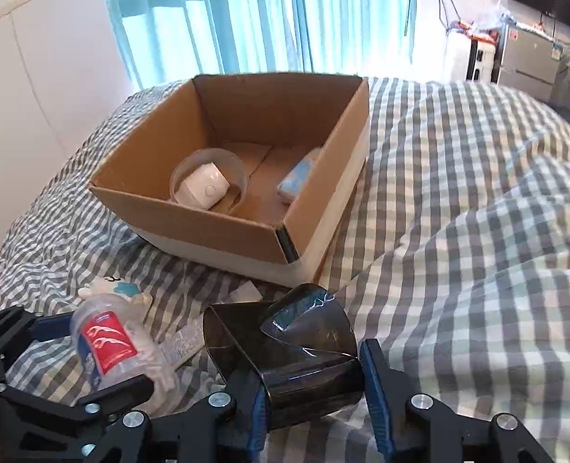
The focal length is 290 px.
1. Is the camera more than 7 centimeters away from the dark tinted cup @ 292,350? Reply YES or NO.
YES
2. Estimate how far from the lens the spot at pixel 99,272 is. [centimetres]
28.4 centimeters
3. In the actual world, the dark tinted cup @ 292,350 is how far from the spot at pixel 419,434, in centimetres?
5.6 centimeters
4. Which is the closer of the two, the spot at pixel 414,114 or the spot at pixel 480,366?
The spot at pixel 480,366
5. Find the distance between the spot at pixel 419,434 and the camera. [centimetres]
5.6 centimeters
